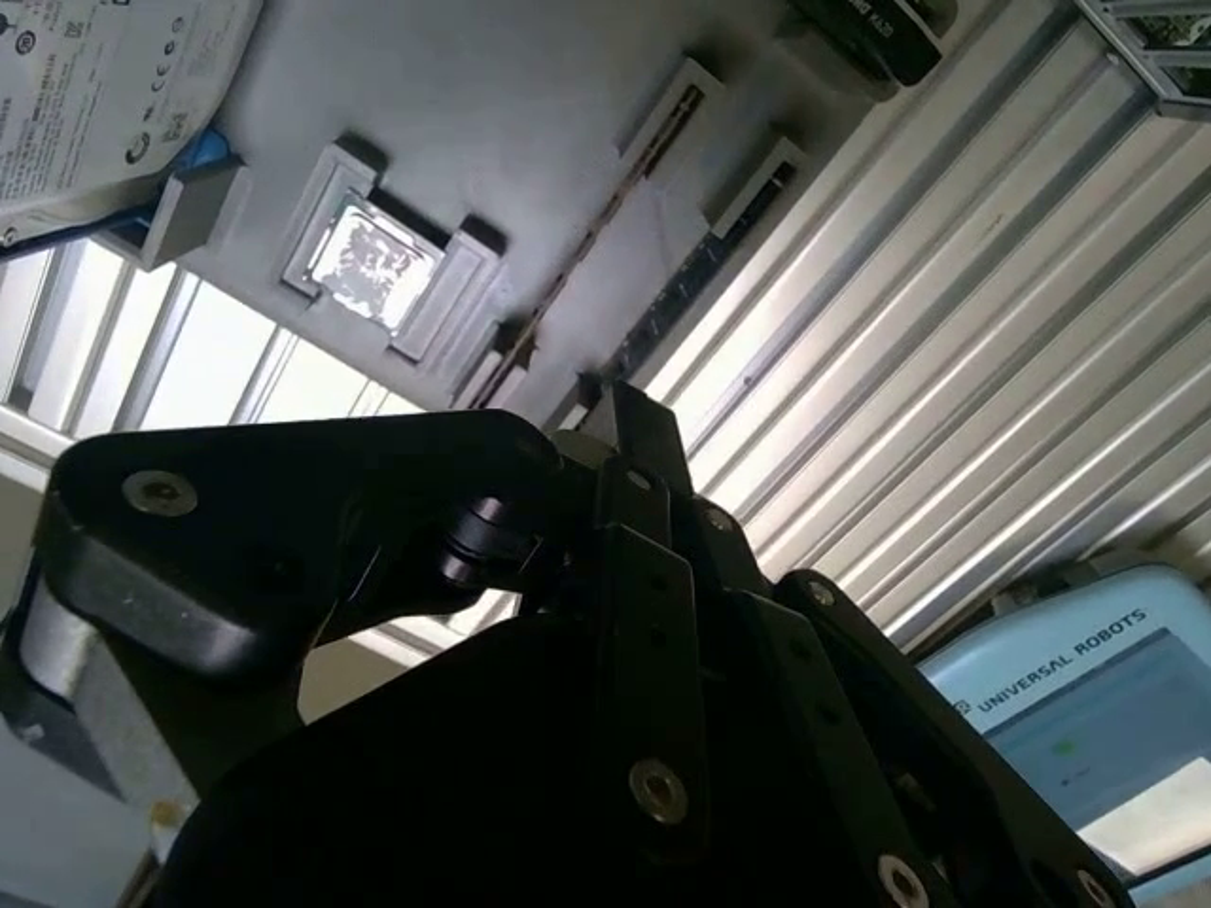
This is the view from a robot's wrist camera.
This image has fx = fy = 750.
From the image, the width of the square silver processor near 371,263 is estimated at 37 mm.
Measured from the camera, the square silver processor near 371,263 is 252 mm away.
